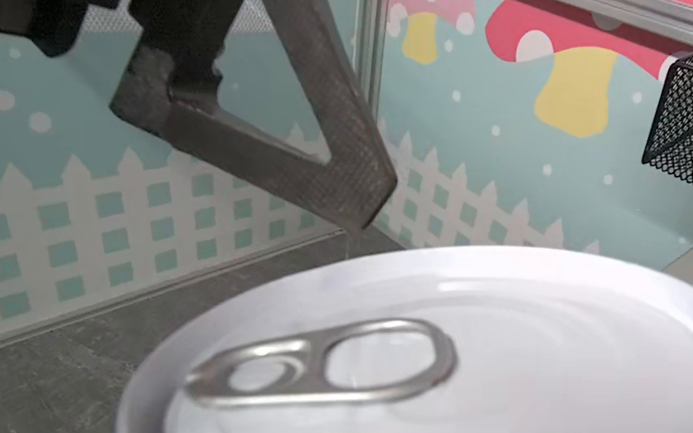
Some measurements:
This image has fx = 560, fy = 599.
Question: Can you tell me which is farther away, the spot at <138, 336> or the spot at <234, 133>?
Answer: spot at <138, 336>

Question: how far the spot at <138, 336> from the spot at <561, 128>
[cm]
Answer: 56.9

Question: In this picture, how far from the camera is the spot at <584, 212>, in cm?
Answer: 68.7

